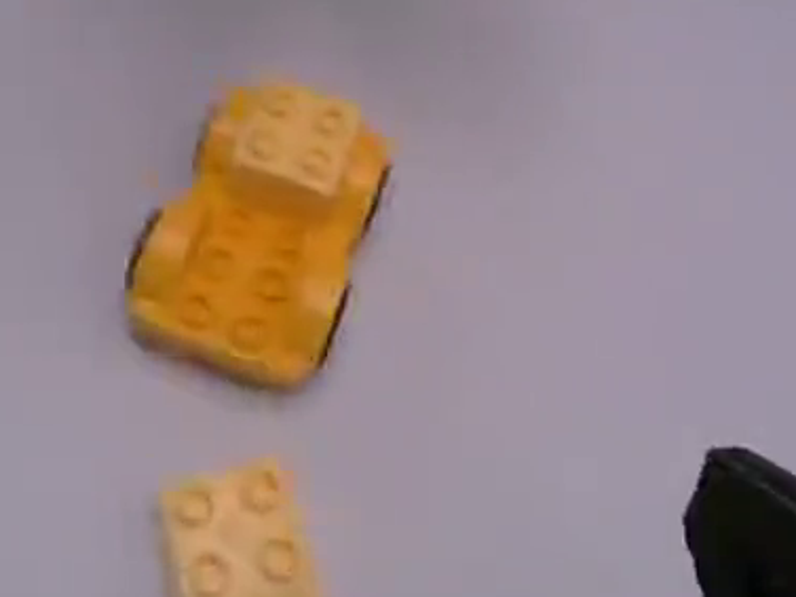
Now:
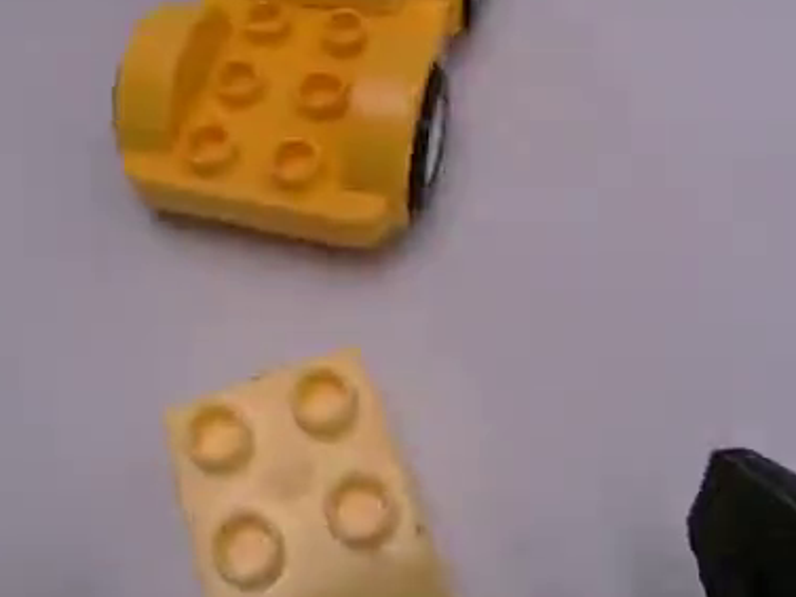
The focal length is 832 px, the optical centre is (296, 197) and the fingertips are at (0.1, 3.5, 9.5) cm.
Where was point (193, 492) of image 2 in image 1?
[177, 538]
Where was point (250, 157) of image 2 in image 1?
[223, 321]
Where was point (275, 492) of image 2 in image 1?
[228, 543]
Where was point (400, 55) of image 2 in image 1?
[323, 263]
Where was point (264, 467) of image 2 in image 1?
[223, 527]
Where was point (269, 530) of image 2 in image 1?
[222, 565]
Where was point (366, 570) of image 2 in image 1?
[279, 595]
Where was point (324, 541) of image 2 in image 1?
[255, 575]
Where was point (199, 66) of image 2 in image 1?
[195, 250]
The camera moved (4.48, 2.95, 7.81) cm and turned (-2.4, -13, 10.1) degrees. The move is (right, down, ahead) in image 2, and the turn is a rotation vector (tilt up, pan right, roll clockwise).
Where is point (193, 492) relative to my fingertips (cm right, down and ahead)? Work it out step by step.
Match in image 1: (177, 538)
Lens distortion: small
Without the rotation = (177, 538) rotated by (2.4, 13, -10.1) degrees = (424, 497)
Parallax in x = 424 - 193 = 231 px
Pixels from centre = 424 - 296 = 128 px
Depth = (focal length * move right - pixels from centre * move ahead) / parallax = (832 * 4.48 - 128 * 7.81) / 231 = (3727.36 - 999.68) / 231 = 2727.68 / 231 = 11.8 cm
Right of the camera = (x - centre x) * depth / focal length = (193 - 296) * 11.8 / 832 = -1.5 cm
Down from the camera = (y - centre y) * depth / focal length = (492 - 197) * 11.8 / 832 = 4.2 cm
From the fingertips = (right, down, depth) - fingertips = (-1.5, 4.2, 11.8) - (0.1, 3.5, 9.5) = (-1.6, 0.7, 2.3) cm
Would the fingertips close on that exact spot? no
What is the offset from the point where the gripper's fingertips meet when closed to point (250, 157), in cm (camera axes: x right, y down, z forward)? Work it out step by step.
Match in image 1: (223, 321)
Lens distortion: small
Without the rotation = (223, 321) rotated by (2.4, 13, -10.1) degrees = (432, 281)
Parallax in x = 432 - 250 = 182 px
Pixels from centre = 432 - 296 = 136 px
Depth = (focal length * move right - pixels from centre * move ahead) / parallax = (832 * 4.48 - 136 * 7.81) / 182 = (3727.36 - 1062.16) / 182 = 2665.2 / 182 = 14.6 cm
Right of the camera = (x - centre x) * depth / focal length = (250 - 296) * 14.6 / 832 = -0.8 cm
Down from the camera = (y - centre y) * depth / focal length = (157 - 197) * 14.6 / 832 = -0.7 cm
From the fingertips = (right, down, depth) - fingertips = (-0.8, -0.7, 14.6) - (0.1, 3.5, 9.5) = (-0.9, -4.2, 5.1) cm
Would the fingertips close on that exact spot? no
